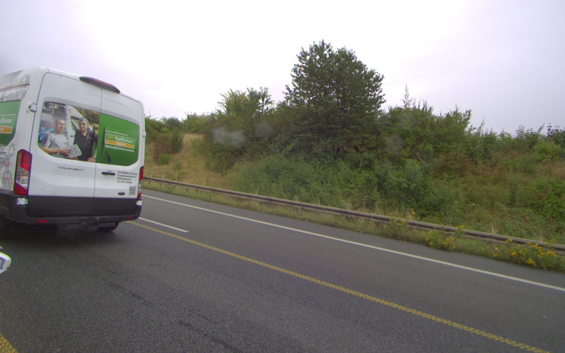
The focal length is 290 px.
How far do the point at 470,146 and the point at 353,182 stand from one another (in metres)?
7.78

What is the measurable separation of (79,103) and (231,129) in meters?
24.2

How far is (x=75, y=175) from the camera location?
14.6ft

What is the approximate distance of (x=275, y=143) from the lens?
26.3 metres

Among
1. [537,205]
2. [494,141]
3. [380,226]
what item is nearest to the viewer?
[380,226]

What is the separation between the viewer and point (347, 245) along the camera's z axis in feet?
27.7

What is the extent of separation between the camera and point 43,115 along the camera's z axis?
4.14m

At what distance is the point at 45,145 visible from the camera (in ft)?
13.6

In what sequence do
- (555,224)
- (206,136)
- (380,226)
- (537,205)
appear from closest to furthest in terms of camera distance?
(380,226) → (555,224) → (537,205) → (206,136)

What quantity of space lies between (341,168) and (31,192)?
1595 centimetres

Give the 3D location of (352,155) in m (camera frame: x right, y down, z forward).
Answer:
(4.43, -1.76, 18.63)

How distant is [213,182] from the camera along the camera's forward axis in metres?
22.7

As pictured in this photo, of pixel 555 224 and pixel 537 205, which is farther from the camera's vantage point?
pixel 537 205

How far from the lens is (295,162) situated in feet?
69.6

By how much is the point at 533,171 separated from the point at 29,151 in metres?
21.3

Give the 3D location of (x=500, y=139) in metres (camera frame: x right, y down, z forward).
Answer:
(14.44, -2.89, 19.34)

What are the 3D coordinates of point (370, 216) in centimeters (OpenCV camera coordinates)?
(365, 133, 1228)

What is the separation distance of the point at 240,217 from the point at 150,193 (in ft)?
19.5

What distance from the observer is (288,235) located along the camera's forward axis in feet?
28.8

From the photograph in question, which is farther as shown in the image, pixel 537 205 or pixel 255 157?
pixel 255 157

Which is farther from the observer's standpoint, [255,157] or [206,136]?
[206,136]

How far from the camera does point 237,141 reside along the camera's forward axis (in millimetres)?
27482

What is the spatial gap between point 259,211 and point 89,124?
10.4 meters
